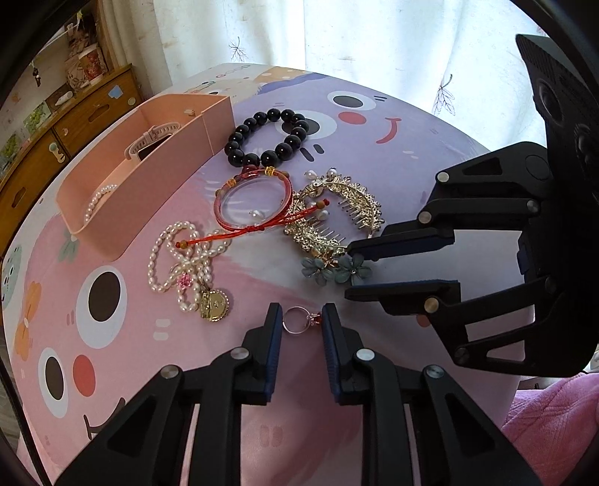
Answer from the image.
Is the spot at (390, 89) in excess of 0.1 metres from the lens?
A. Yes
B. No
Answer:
A. Yes
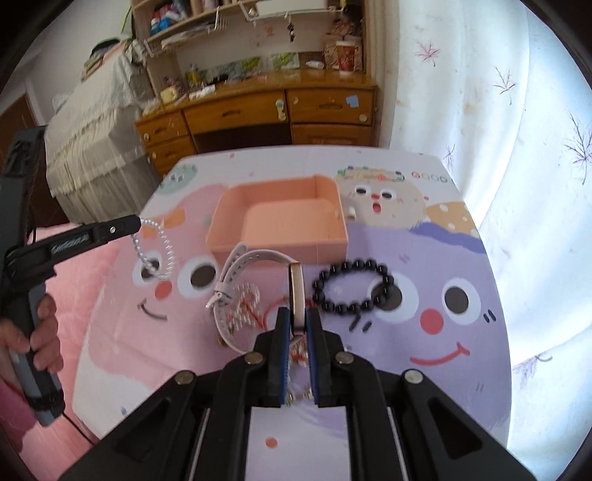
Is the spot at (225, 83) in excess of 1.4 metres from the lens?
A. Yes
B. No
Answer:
B. No
